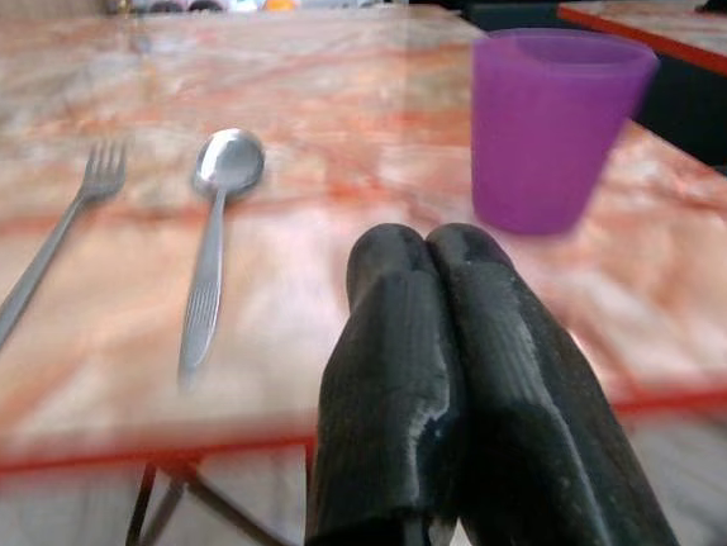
Length of the straight line joining the point at (627,317) and the cup @ (547,124) (mm)?
80 millimeters.
Length of the straight line joining the point at (588,152) and the point at (726,275) (mm)?
77 millimeters.
Length of the straight line joining the point at (195,72) and the point at (678,298) (mm)?
476 millimeters.
Length of the straight line joining the point at (171,253) and the point at (464,341) (mm)?
192 millimeters.
Of the cup @ (547,124) and the point at (464,341), which has the smaller depth?
The point at (464,341).
